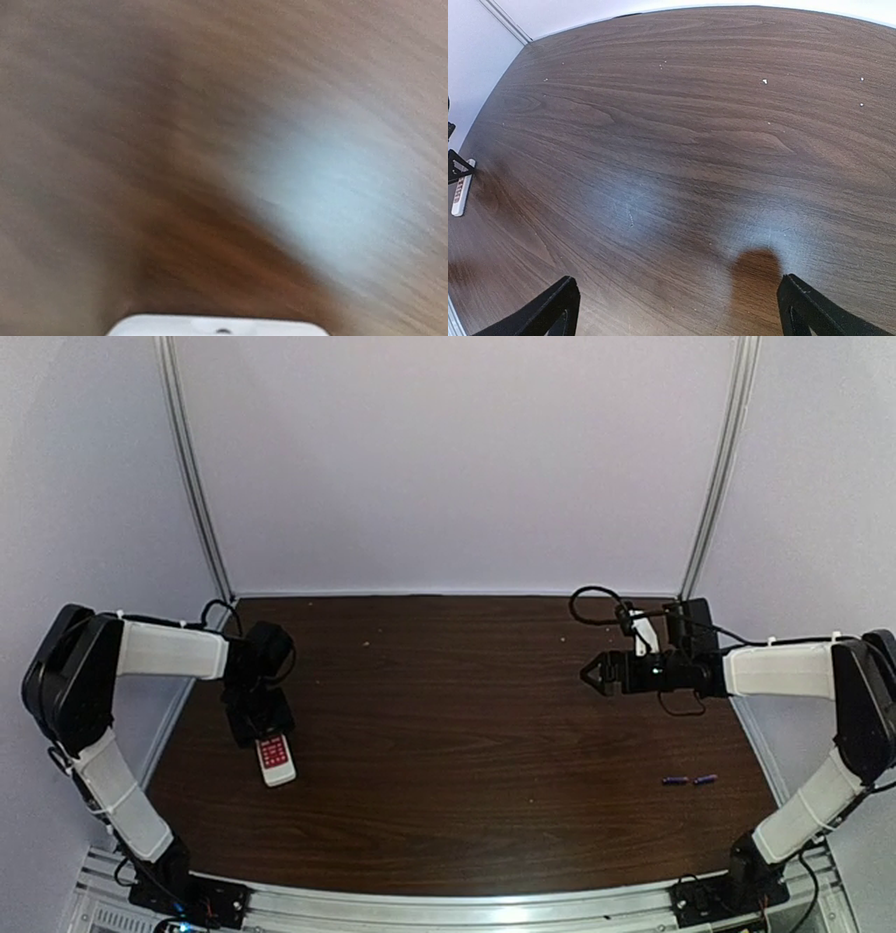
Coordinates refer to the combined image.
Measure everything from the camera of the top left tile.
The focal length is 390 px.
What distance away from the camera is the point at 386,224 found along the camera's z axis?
8.5 centimetres

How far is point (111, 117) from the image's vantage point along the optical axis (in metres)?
0.083

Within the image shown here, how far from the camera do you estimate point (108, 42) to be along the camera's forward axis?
0.083 meters

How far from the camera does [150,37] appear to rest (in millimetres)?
83

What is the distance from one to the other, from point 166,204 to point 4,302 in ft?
0.164

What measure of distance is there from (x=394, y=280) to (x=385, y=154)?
30 millimetres

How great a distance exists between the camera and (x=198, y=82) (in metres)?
0.083

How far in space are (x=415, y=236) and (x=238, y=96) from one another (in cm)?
5.2

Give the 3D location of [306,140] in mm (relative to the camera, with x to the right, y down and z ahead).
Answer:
(18, -6, 84)

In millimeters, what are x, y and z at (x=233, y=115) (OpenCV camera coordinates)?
(2, -11, 84)

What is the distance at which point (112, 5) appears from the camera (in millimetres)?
82

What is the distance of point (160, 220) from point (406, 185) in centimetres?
5.7

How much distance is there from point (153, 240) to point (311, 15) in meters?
0.061

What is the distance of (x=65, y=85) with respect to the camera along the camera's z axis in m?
0.083

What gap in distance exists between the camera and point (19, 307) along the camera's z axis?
0.085m

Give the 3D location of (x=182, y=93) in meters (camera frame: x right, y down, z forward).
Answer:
(-0.009, -0.016, 0.083)

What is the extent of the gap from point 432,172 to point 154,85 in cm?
6.7

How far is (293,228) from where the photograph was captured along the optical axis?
8.5 cm
